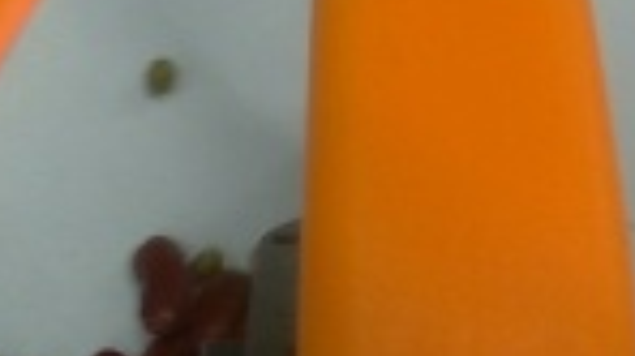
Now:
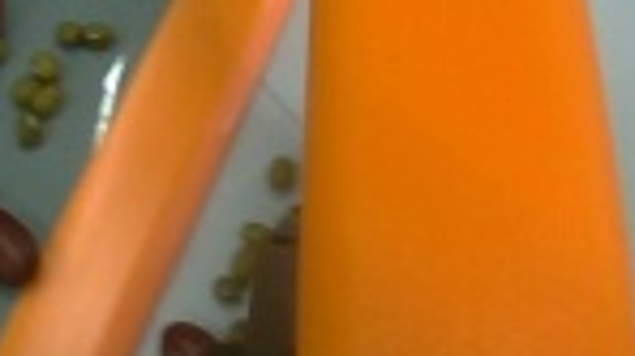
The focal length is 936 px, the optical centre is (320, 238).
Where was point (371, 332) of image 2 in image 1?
moved
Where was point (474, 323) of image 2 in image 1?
moved
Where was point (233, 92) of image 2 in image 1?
out of view
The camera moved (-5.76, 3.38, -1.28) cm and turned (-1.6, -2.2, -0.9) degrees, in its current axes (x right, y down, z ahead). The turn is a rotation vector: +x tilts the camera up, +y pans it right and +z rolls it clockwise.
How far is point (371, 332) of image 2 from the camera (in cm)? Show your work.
In image 1: it moved, so can't triangulate
Depth ~ 7.1 cm
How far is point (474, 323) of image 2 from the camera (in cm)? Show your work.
In image 1: it moved, so can't triangulate
Depth ~ 7.0 cm
